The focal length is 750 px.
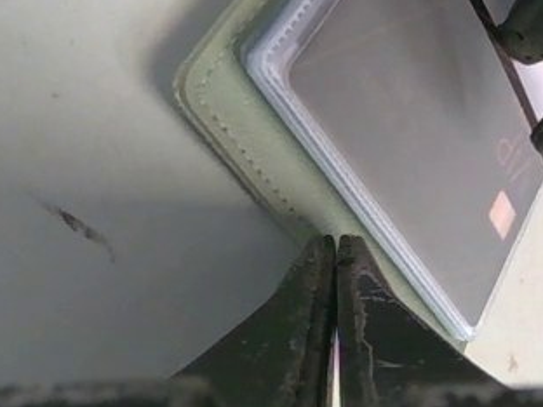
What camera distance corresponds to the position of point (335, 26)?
0.457 ft

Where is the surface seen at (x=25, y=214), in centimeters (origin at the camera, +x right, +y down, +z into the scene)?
(-3.6, 0.2, 11.6)

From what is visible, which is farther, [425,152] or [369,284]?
[425,152]

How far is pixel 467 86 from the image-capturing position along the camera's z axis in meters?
0.168

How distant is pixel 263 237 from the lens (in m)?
0.145

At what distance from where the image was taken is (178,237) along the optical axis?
0.436ft

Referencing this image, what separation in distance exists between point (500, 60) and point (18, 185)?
0.378 feet

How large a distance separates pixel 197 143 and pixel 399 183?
0.147ft

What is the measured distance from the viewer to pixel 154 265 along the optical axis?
13.0cm

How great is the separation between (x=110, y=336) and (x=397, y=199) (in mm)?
64

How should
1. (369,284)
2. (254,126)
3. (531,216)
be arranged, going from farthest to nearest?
(531,216) > (254,126) > (369,284)

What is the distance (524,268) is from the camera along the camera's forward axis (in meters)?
0.207

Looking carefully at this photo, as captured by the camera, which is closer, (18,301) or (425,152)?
(18,301)

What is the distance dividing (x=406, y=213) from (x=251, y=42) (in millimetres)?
51

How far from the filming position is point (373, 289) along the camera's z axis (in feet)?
0.362

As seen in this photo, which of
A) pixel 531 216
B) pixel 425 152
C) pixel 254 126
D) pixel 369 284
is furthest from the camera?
pixel 531 216

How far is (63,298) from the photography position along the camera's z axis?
120 mm

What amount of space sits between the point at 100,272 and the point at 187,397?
0.092m

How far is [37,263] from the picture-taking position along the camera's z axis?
0.385 ft

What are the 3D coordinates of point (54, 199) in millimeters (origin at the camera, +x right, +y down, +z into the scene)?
(-33, -1, 119)

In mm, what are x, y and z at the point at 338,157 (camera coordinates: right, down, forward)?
(13, -9, 142)
